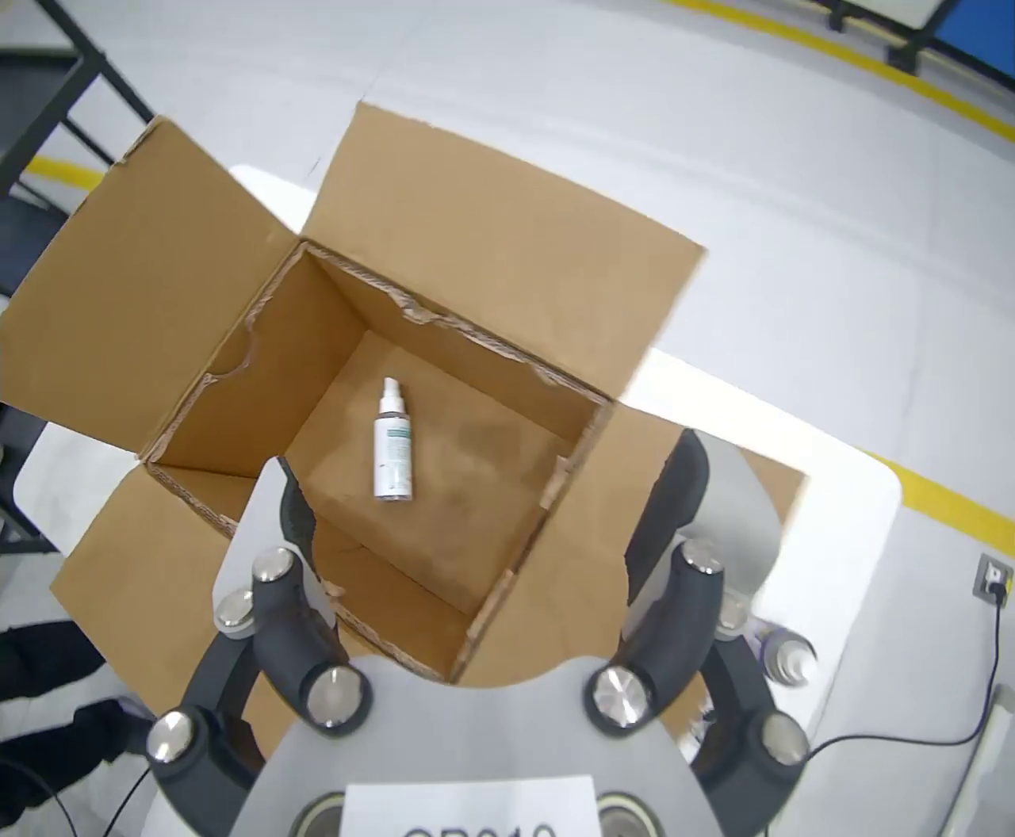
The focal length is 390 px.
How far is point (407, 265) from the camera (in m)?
0.309
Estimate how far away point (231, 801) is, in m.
0.055
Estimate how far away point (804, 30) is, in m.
1.345
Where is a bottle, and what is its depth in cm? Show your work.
Position in the image: (394, 443)
Endpoints: (393, 378), (393, 501)
Size in pixels = 501 - 378 = 123 px
Actual size ≈ 12.8 cm
Depth = focal length * actual size / size in pixels = 390 * 12.8 / 123 = 40.6 cm
